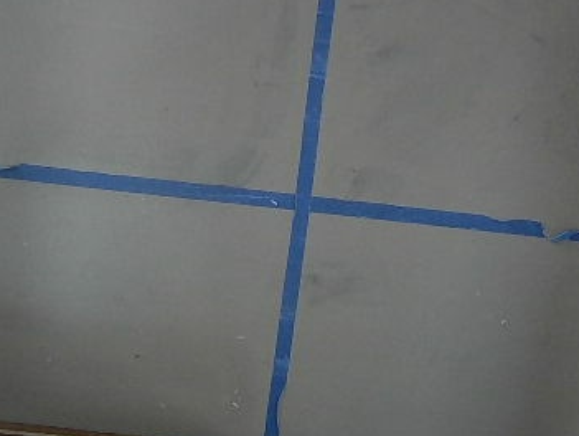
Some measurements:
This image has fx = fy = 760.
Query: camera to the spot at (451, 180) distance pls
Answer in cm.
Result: About 47.8 cm from the camera.
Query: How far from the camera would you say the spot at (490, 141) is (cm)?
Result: Depth: 47.6 cm.
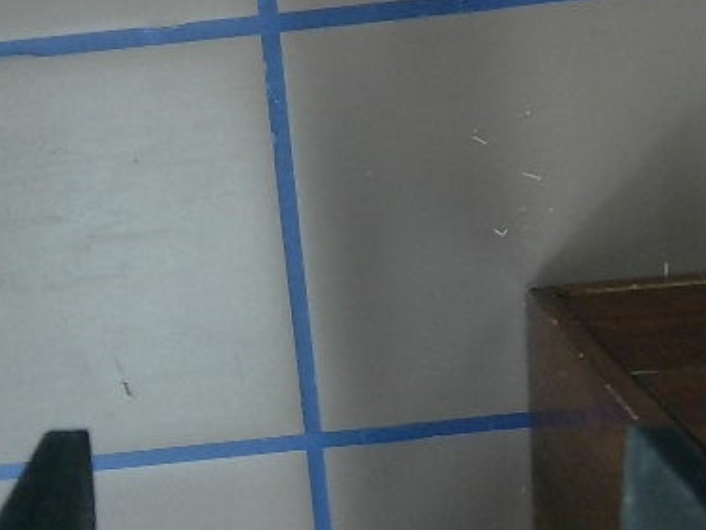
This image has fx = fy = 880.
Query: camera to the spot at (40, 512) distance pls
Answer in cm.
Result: About 12.0 cm from the camera.
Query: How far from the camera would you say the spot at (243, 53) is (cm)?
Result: Depth: 44.5 cm.
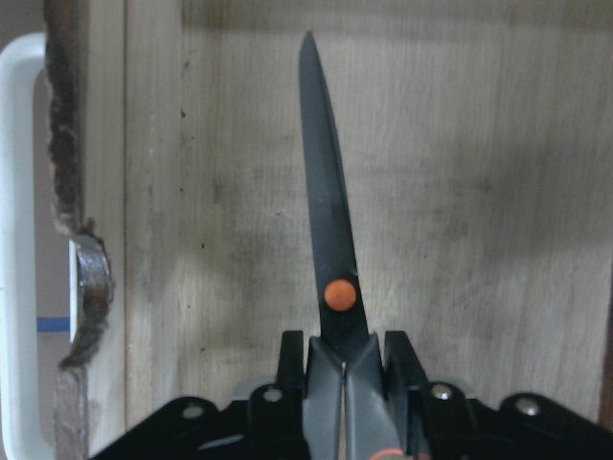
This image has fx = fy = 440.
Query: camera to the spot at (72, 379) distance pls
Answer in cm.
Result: About 12.9 cm from the camera.
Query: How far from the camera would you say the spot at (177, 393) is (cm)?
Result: Depth: 18.6 cm.
